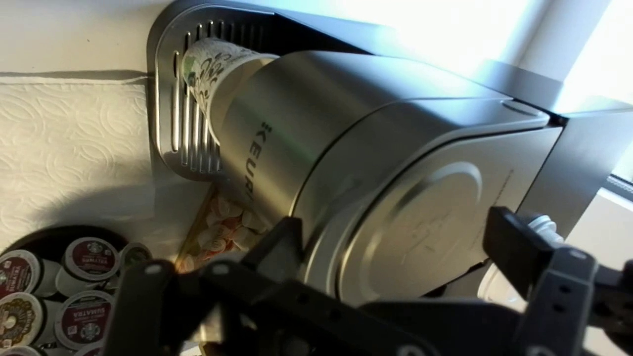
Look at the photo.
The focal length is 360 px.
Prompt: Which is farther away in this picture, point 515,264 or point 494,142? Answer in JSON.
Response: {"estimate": "point 494,142"}

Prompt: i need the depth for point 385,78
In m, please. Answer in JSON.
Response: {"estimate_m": 0.208}

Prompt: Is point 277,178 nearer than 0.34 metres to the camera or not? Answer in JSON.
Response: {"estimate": true}

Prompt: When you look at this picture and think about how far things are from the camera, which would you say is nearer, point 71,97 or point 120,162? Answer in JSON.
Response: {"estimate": "point 71,97"}

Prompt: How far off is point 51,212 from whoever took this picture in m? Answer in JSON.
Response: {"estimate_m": 0.384}

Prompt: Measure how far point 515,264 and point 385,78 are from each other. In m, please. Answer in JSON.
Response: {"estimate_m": 0.121}

